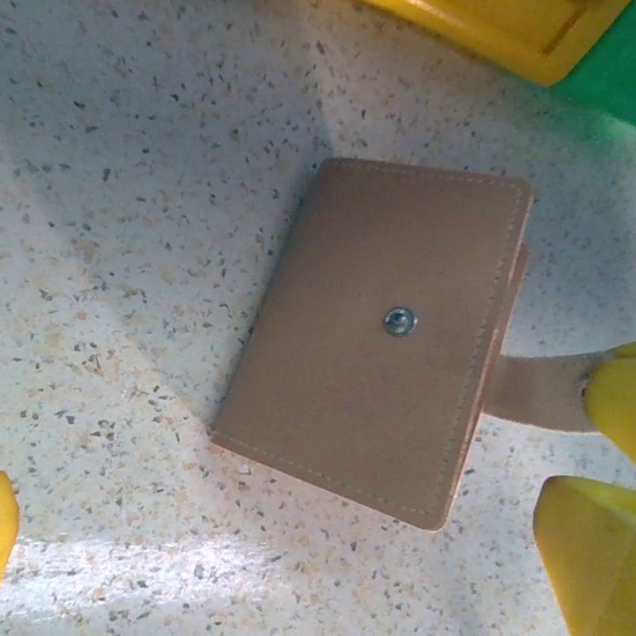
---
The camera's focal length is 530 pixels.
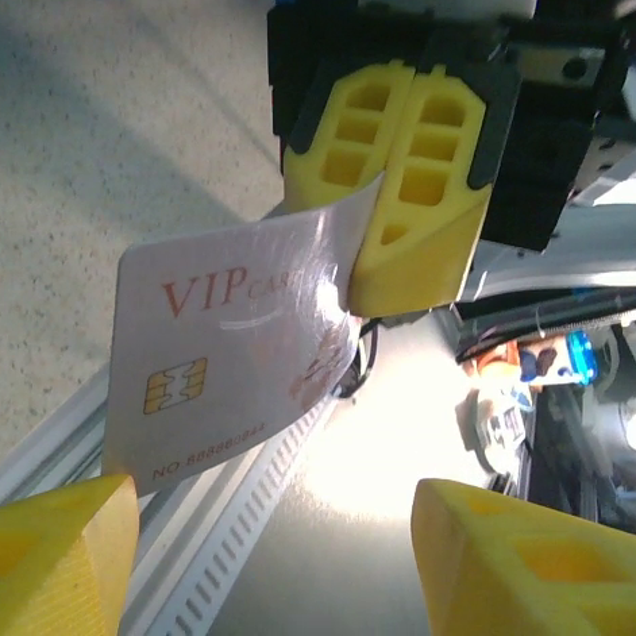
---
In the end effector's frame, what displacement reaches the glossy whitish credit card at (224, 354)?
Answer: left: 0.3 inches, up: 1.0 inches, forward: 0.4 inches
